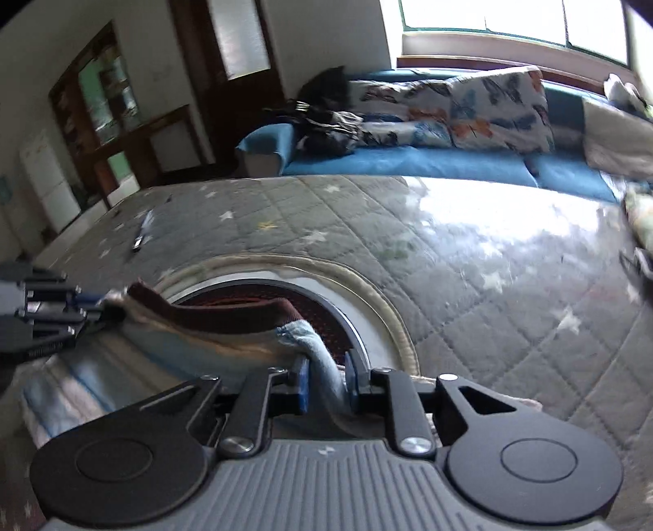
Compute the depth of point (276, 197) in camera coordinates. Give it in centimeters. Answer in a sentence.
The depth is 40.9 centimeters.
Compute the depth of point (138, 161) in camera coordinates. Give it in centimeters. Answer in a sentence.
The depth is 260.8 centimeters.
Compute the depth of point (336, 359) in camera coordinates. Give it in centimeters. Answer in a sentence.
The depth is 20.5 centimeters.
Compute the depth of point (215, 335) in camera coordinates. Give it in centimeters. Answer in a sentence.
The depth is 16.7 centimeters.
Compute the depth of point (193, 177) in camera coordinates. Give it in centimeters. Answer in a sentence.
The depth is 253.1 centimeters.
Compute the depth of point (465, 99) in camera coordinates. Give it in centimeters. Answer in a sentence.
The depth is 125.9 centimeters.
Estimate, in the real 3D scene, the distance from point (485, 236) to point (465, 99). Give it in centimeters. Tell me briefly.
146.3 centimeters
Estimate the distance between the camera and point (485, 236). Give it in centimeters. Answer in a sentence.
It's about 26.9 centimeters away.
